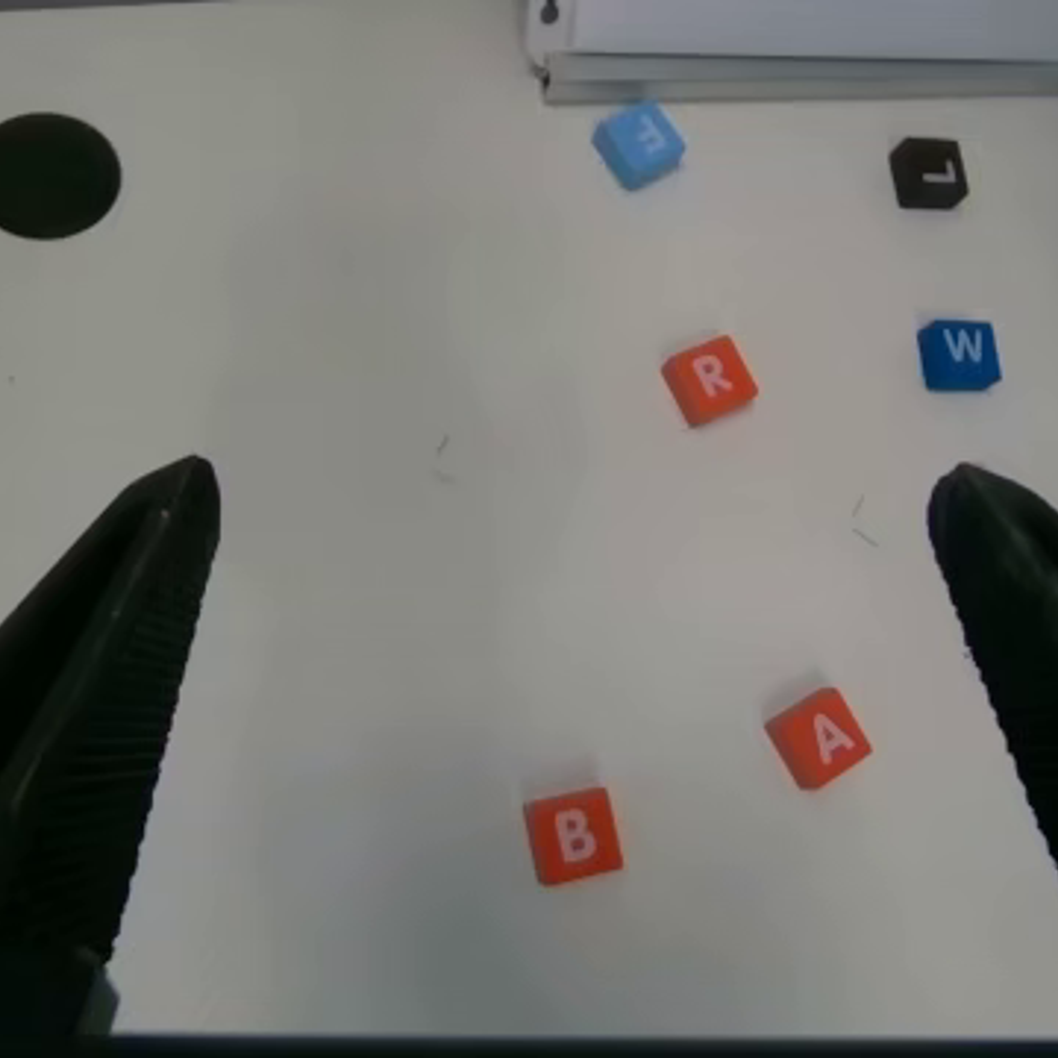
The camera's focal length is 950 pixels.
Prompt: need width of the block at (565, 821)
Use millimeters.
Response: 31 mm

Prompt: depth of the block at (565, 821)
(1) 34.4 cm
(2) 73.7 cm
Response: 1

